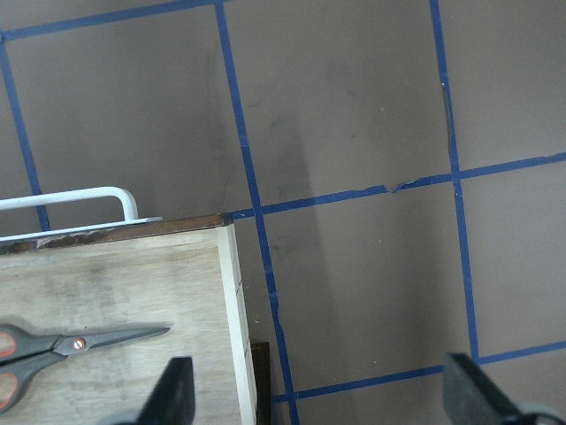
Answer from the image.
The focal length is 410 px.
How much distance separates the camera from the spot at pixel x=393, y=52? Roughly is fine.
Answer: It's 46 centimetres away.
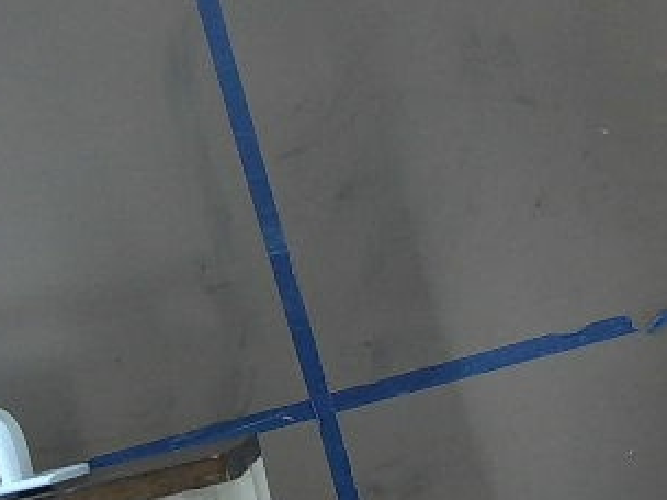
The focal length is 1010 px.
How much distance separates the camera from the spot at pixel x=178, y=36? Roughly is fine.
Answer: It's 48 centimetres away.
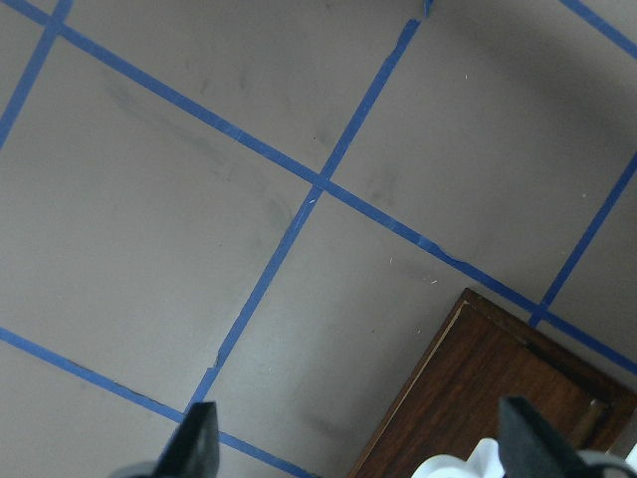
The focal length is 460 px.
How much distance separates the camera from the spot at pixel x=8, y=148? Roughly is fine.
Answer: It's 36 centimetres away.
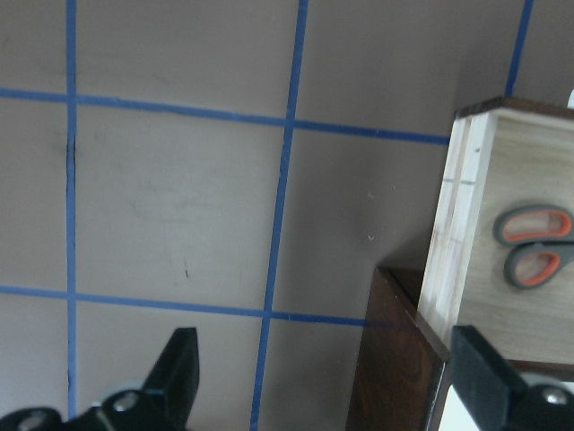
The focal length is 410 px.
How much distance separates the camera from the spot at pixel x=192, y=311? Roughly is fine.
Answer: It's 51 centimetres away.
